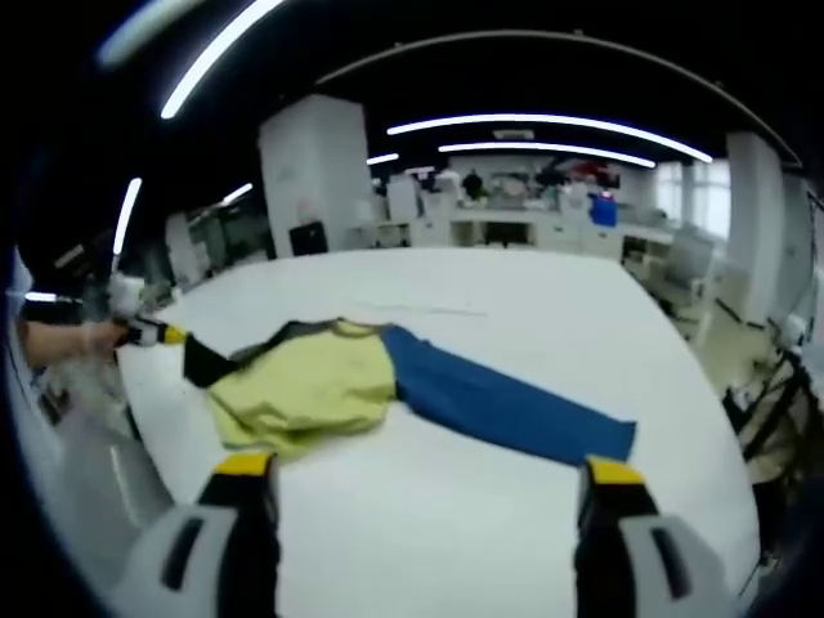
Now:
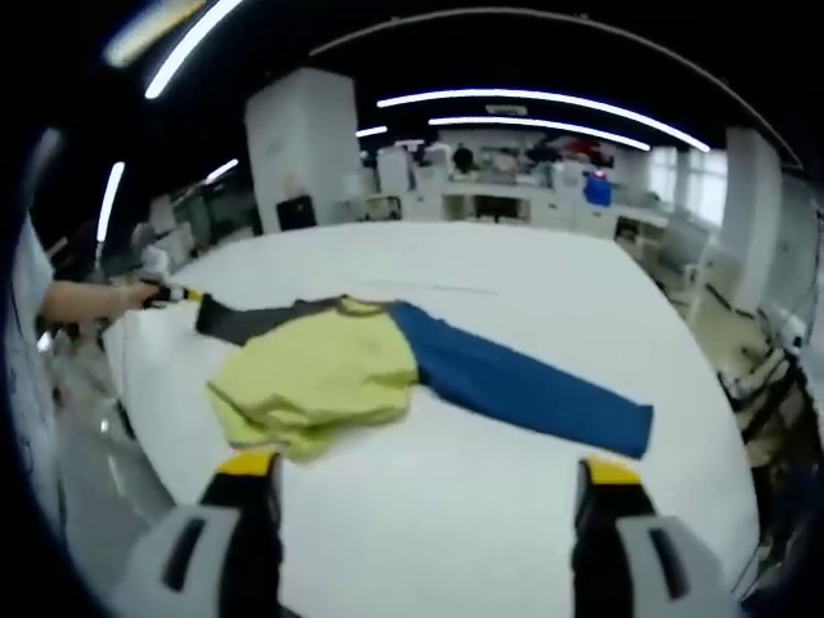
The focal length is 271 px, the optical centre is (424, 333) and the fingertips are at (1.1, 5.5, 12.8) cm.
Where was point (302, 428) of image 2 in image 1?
[283, 432]
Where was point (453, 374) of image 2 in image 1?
[430, 391]
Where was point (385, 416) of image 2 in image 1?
[360, 426]
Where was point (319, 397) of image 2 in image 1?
[301, 405]
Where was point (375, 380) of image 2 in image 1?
[355, 394]
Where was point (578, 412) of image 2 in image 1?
[556, 429]
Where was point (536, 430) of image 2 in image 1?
[510, 447]
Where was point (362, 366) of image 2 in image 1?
[345, 381]
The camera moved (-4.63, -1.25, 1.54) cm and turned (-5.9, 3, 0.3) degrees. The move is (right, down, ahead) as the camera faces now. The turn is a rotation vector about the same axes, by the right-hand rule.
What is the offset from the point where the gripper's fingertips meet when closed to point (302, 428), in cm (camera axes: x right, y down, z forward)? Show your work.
In image 1: (283, 432)
Lens distortion: too large to triangulate
Estimated depth ≈ 26.2 cm
Right of the camera ≈ -13.4 cm
Down from the camera ≈ 10.4 cm
From the fingertips = (right, down, depth) − fingertips = (-13.4, 10.4, 26.2) − (1.1, 5.5, 12.8) = (-14.5, 4.9, 13.4) cm
If I closed now, would that point be between the fingertips? no
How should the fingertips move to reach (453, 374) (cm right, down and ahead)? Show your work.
In image 1: (430, 391)
Lens distortion: small
Without the rotation = (430, 391) rotated by (5.9, -3, -0.3) degrees = (416, 362)
Shift in x = 416 − 453 = -37 px
Pixels from centre = 416 − 424 = -8 px
Depth = (focal length × move right − pixels from centre × move ahead) / shift = (271 × (-4.63) − (-8) × 1.54) / (-37) = (-1254.73 − (-12.32)) / (-37) = -1242.41 / (-37) = 33.6 cm
Right of the camera = (x − centre x) × depth / focal length = (453 − 424) × 33.6 / 271 = 3.6 cm
Down from the camera = (y − centre y) × depth / focal length = (374 − 333) × 33.6 / 271 = 5.1 cm
From the fingertips = (right, down, depth) − fingertips = (3.6, 5.1, 33.6) − (1.1, 5.5, 12.8) = (2.5, -0.4, 20.8) cm
If I closed now, would that point be between the fingertips? no
